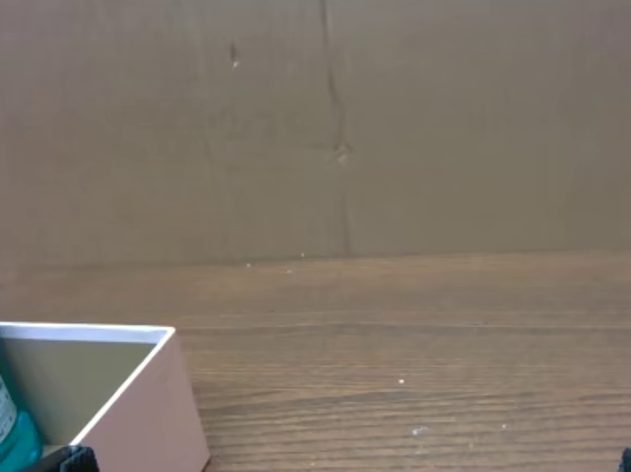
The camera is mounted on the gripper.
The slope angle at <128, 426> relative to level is 89°.
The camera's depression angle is 21°.
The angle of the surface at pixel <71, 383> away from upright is 1°.
